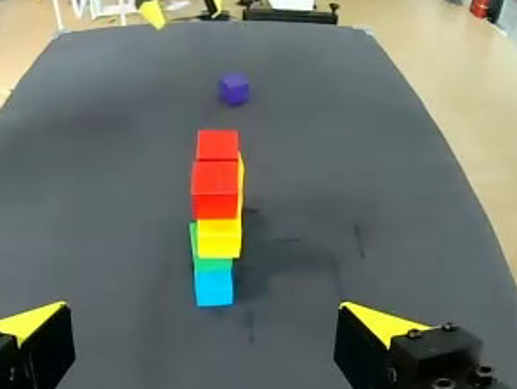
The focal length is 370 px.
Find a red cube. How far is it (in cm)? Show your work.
Location: (215, 179)
Edges: (213, 160), (217, 217)
Span in pixels = √((217 - 213)² + (217 - 160)²) = 57 px
Physical span ≈ 3.9 cm
Depth = focal length · physical span / span in pixels = 370 · 3.9 / 57 = 25.3 cm
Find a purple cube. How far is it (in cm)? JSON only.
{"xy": [231, 84], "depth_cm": 48.6}
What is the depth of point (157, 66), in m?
0.580
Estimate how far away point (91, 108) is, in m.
0.503
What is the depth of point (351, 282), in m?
0.311
